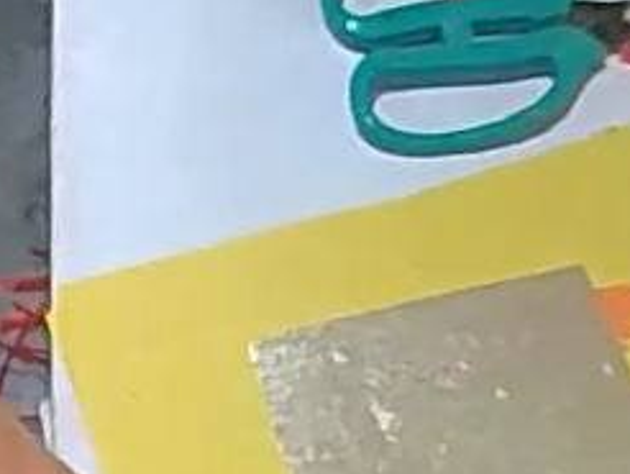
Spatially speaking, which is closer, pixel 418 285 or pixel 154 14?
pixel 418 285

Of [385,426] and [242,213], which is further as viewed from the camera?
[242,213]

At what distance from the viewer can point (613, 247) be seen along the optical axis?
47.2cm

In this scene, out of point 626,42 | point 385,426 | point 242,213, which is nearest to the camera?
point 385,426

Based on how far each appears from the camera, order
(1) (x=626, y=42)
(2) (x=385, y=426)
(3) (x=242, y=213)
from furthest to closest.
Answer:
(1) (x=626, y=42)
(3) (x=242, y=213)
(2) (x=385, y=426)

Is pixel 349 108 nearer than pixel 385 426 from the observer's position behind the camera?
No

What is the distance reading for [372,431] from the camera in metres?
0.43

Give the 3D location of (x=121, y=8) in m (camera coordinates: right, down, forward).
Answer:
(-0.065, -0.077, 0.522)

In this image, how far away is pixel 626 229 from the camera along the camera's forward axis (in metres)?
0.48

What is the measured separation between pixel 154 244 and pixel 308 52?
0.287 ft

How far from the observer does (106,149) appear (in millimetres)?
493

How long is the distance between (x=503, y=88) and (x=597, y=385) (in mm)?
112

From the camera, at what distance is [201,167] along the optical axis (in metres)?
0.49

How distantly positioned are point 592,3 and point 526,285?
0.386 feet

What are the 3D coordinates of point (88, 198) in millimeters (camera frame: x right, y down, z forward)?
(-71, -12, 479)

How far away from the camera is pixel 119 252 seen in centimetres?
47.0

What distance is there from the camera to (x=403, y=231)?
46.7 cm

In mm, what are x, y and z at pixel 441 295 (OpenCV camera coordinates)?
(37, 17, 458)

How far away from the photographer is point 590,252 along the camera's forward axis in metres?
0.47

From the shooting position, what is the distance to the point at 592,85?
0.52 m

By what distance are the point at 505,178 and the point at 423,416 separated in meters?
0.09

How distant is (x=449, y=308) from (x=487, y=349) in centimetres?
1.7

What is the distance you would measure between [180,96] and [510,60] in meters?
0.11
